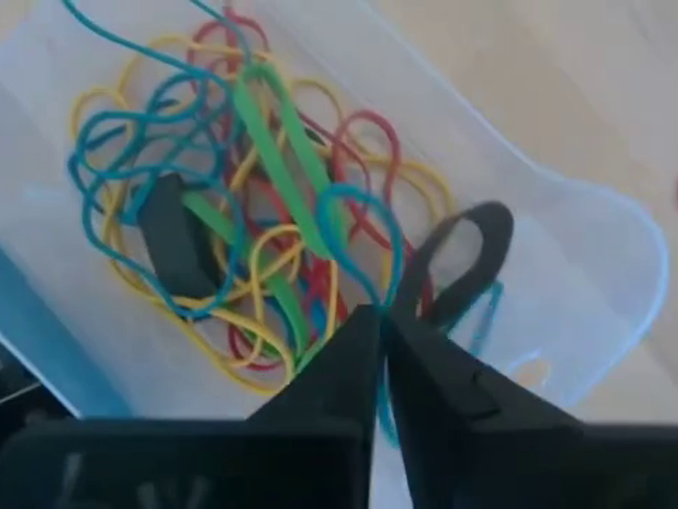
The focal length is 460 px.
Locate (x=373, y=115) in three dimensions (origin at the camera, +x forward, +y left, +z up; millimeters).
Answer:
(192, -14, 58)

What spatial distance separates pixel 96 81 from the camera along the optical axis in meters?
0.194

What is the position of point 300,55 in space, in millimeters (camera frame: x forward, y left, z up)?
(192, 16, 83)

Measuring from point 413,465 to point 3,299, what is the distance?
193 millimetres

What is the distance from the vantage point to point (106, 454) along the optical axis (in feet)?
0.109

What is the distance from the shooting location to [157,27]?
0.193 meters

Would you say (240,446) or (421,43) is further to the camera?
(421,43)

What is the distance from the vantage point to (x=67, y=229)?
19.5 cm

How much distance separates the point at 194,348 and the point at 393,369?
12.5 cm

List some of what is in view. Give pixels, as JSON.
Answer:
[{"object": "black band", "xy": [456, 262]}]

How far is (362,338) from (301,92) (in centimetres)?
13.7

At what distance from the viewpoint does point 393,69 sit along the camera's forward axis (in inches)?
7.54

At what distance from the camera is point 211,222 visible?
0.170 meters

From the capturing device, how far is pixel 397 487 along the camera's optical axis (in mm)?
195

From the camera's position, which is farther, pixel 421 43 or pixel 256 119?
pixel 421 43

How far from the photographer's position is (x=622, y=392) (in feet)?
0.631

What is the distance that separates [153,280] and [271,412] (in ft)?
0.416

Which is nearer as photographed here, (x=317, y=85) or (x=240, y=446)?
(x=240, y=446)
